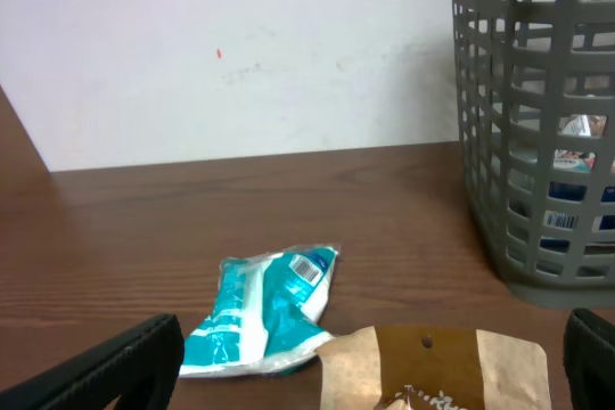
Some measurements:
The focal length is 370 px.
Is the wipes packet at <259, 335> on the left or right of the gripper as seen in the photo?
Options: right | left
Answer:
left
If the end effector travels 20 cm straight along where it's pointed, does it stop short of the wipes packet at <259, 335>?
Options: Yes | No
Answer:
No
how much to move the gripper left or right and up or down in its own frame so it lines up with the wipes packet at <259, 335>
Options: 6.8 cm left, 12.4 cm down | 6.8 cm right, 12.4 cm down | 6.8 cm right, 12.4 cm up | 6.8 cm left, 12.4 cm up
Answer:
6.8 cm left, 12.4 cm down
